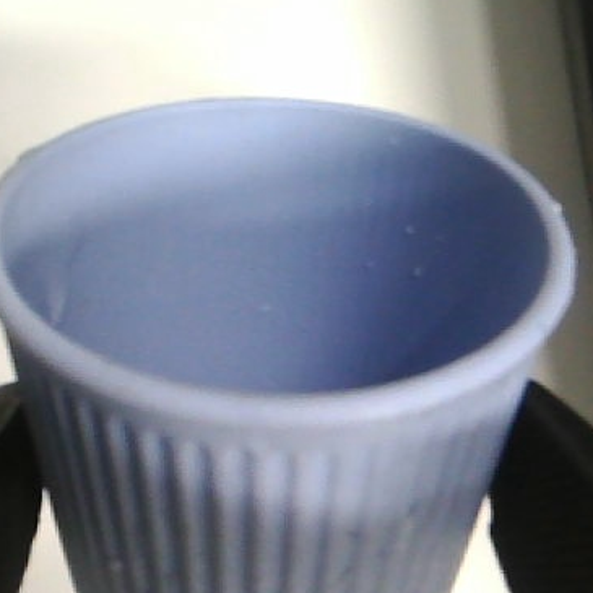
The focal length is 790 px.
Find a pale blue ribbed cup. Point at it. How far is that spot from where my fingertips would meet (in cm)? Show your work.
Where the fingertips would meet: at (277, 441), depth: about 11.7 cm
Pale blue ribbed cup: at (278, 311), depth: about 15.9 cm
Forward = object depth - fingertip depth = 15.9 - 11.7 = 4.2 cm
Right of the fingertips: about 0.0 cm
Down from the fingertips: about -1.5 cm
Total distance = sqrt(forward^2 + right^2 + down^2) = sqrt(4.2^2 + 0.0^2 + (-1.5)^2) = 4.5 cm
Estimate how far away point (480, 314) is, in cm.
13.0
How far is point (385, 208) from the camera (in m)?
0.152
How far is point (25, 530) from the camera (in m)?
0.104
